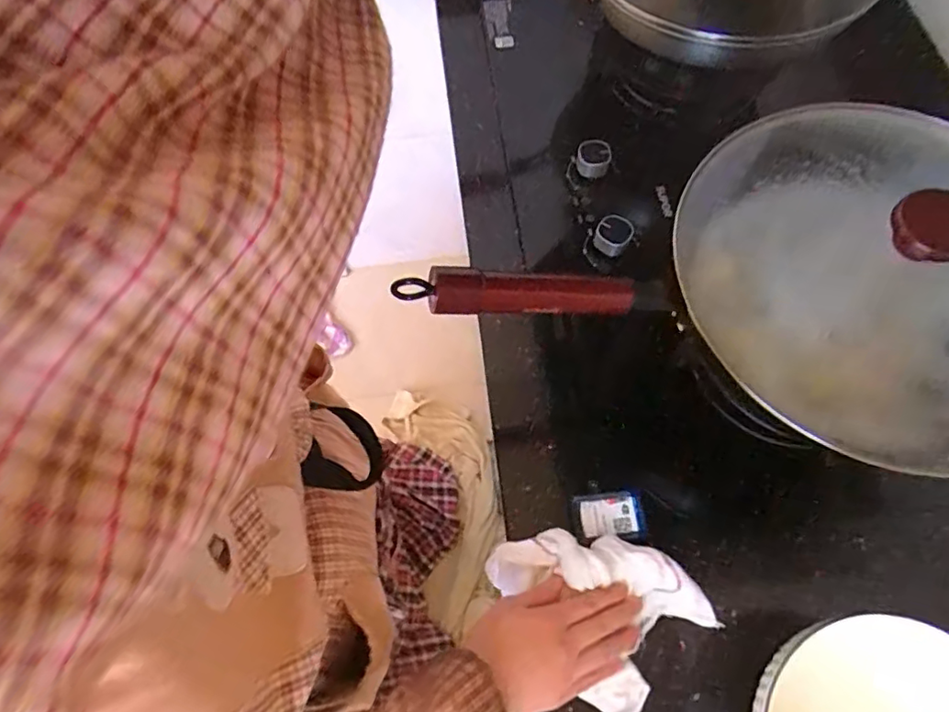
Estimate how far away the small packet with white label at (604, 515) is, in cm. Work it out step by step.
Edge pixels: (575, 513), (643, 514)
True size ≈ 6.4 cm
Size in pixels = √((643 − 575)² + (514 − 513)²) = 68 px
Focal length ≈ 570 px
Distance = focal length × true size / size in pixels = 570 × 6.4 / 68 = 53.6 cm
